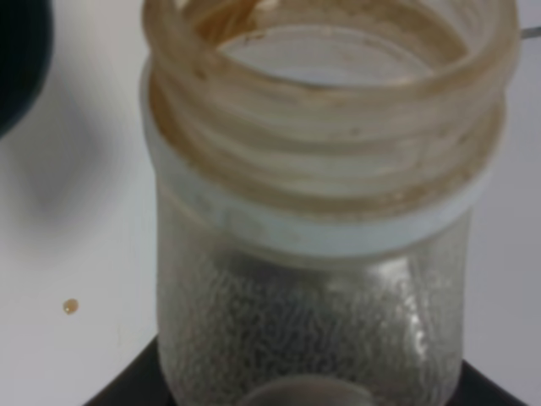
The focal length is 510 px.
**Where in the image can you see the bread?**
not in view

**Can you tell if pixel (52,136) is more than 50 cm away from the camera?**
nope

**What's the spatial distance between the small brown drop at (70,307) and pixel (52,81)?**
8.6 cm

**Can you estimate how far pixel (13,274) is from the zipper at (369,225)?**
not in the image

